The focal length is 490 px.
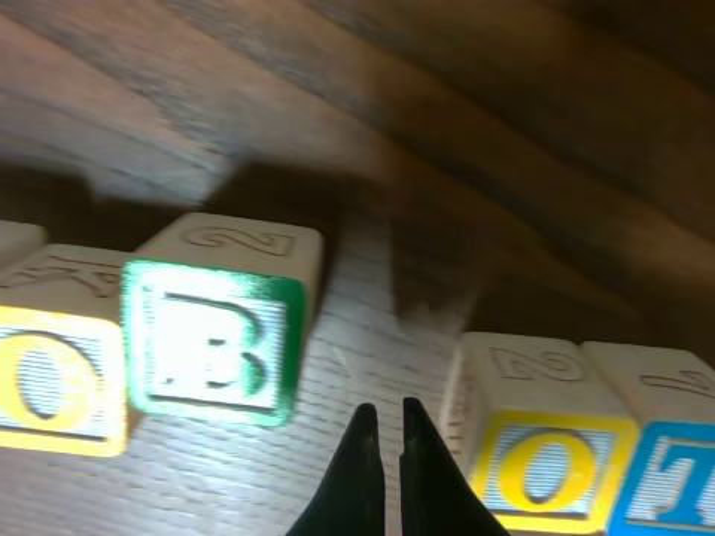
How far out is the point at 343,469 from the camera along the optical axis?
68mm

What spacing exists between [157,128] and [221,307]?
1.74 inches

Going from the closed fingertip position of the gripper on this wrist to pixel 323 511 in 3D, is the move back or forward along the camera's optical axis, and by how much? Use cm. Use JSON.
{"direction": "back", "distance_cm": 3.6}

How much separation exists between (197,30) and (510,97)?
0.209 feet

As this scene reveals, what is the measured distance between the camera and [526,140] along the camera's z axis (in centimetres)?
10.1

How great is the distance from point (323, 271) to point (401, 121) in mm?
37

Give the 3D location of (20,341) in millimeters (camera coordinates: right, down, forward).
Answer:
(-58, 13, 85)

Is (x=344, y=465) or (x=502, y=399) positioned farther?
(x=502, y=399)

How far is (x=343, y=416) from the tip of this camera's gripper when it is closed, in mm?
32

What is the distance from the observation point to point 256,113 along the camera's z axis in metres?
0.100

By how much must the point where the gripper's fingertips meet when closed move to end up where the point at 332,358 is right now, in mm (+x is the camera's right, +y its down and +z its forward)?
(-10, -12, 25)

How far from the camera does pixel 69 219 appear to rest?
108 millimetres

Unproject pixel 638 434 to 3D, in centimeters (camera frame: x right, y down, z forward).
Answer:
(5.4, 3.2, 9.0)

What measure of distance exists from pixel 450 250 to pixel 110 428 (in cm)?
7.7

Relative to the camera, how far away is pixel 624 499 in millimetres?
95

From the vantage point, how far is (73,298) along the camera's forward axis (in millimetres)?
87

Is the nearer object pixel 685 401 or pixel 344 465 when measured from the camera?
pixel 344 465

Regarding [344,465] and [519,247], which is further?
[519,247]

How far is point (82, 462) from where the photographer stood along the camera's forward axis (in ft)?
0.431

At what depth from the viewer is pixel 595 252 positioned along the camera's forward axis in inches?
4.31

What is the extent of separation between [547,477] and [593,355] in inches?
1.32

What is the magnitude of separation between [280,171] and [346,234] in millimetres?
20

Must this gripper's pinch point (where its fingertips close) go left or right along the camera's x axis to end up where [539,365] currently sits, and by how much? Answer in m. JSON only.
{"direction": "right", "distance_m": 0.036}

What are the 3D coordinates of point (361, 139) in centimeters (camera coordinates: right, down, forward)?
(0.1, -2.7, 10.1)

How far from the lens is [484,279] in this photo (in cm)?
11.2
